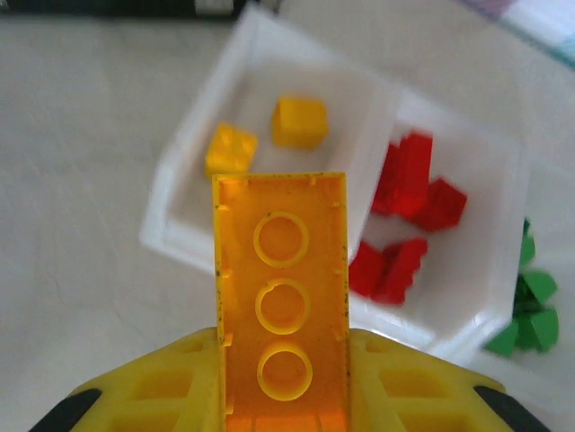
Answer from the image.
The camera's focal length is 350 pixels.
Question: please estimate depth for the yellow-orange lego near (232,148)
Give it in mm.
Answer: approximately 262 mm

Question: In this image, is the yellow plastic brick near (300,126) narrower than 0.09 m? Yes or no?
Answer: yes

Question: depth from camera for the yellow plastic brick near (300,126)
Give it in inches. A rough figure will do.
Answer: approximately 11 in

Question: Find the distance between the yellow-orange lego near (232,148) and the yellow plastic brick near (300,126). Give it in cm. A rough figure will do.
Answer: approximately 6 cm

